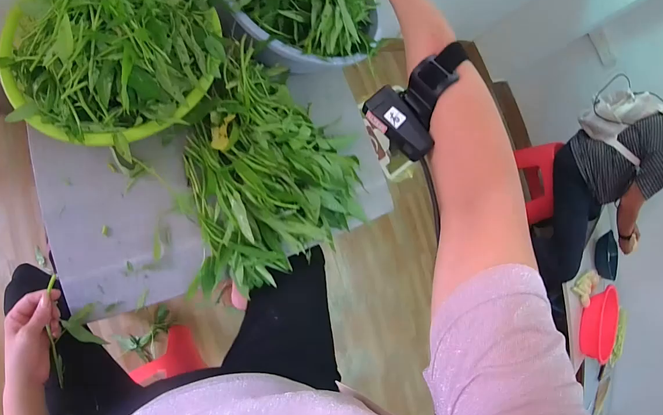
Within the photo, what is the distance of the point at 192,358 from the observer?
2.478 ft

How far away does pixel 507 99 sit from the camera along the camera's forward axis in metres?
1.856

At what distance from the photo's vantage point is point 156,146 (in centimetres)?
46.5

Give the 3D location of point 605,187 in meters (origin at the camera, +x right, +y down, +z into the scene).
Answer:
(1.104, -0.034, 1.111)

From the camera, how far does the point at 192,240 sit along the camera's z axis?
48.3 cm

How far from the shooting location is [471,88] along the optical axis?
0.280 meters

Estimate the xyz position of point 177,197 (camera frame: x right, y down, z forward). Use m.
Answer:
(-0.211, -0.011, 0.463)

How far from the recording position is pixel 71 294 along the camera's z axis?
1.224ft

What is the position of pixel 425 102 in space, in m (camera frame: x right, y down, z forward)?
(0.086, -0.091, 0.304)

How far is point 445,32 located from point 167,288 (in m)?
0.456

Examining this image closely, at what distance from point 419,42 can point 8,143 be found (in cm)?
103.2

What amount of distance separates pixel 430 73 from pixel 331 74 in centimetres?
39.3

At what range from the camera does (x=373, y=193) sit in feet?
2.137

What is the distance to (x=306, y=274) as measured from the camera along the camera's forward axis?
56.2 centimetres

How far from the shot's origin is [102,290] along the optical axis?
15.60 inches
